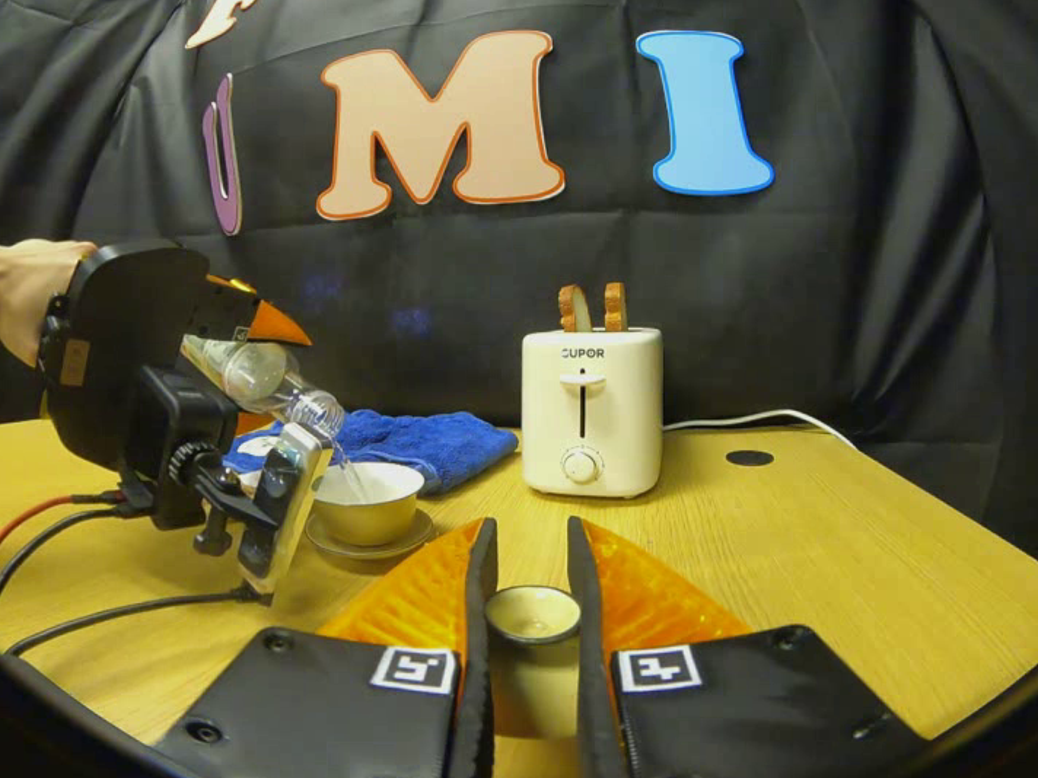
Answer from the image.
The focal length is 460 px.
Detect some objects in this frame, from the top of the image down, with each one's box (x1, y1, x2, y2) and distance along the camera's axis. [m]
- orange letter: [316, 31, 564, 220], 0.605 m
- blue letter: [636, 31, 774, 197], 0.566 m
- white toaster: [520, 328, 663, 498], 0.397 m
- blue towel: [226, 409, 516, 497], 0.452 m
- white bowl: [313, 462, 424, 546], 0.272 m
- white bowl: [484, 584, 582, 645], 0.101 m

